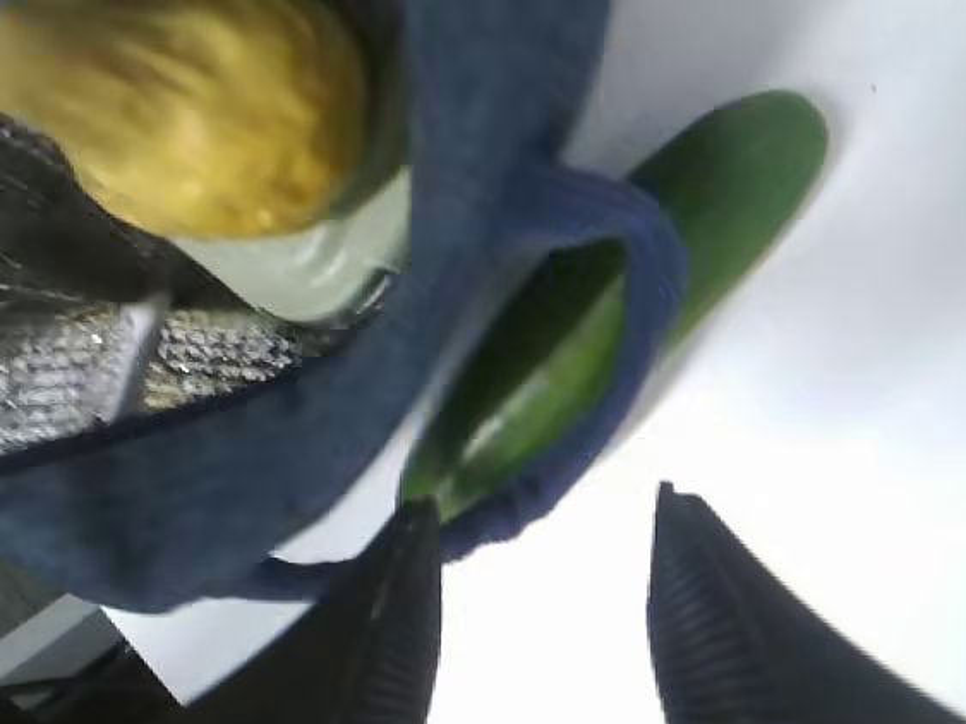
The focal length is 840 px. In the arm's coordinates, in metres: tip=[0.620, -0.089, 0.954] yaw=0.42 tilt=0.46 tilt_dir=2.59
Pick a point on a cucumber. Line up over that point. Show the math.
Cucumber: at (704, 206)
Going straight down, the gripper lands at: (668, 433)
Error right in the image ≈ 0.013 m
Error up in the image ≈ 0.069 m
Image right, in the arm's axes = (cos(yaw), sin(yaw)) = (cos(0.42), sin(0.42)) = (0.913, 0.408)
Image up, in the arm's axes = (-sin(yaw), cos(yaw)) = (-0.408, 0.913)
Move = error right × image right + error up × image up = 0.013 × (0.913, 0.408) + 0.069 × (-0.408, 0.913) = (-0.016, 0.068) m
Target = tip + move = (0.620, -0.089) + (-0.016, 0.068) = (0.604, -0.021) m
Distance to move = √((-0.016)² + 0.068²) = 0.070 m
Lined up before the move (within 0.02 m)? 0.070 ≥ 0.02, so no
